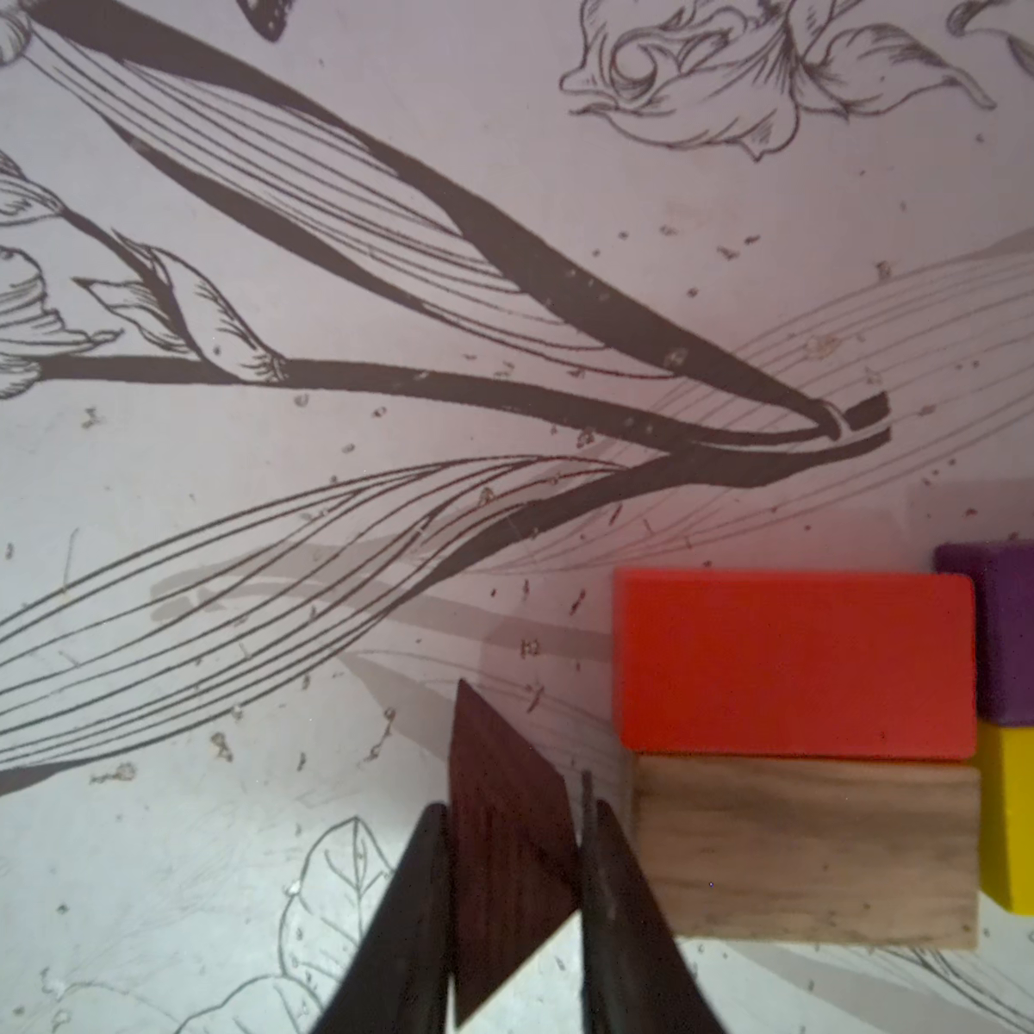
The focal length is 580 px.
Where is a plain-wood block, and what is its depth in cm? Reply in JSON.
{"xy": [784, 849], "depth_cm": 10.1}
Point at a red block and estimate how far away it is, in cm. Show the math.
Position in the image: (762, 662)
Edges: (614, 660), (973, 667)
Apparent size = √((973 - 614)² + (667 - 660)²) = 359 px
True size ≈ 6.2 cm
Distance from the camera = focal length × true size / apparent size = 580 × 6.2 / 359 = 10.0 cm
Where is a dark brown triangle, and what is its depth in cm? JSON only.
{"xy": [508, 802], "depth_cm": 8.7}
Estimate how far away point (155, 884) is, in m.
0.12
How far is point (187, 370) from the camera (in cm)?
12.0
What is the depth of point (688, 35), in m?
0.12
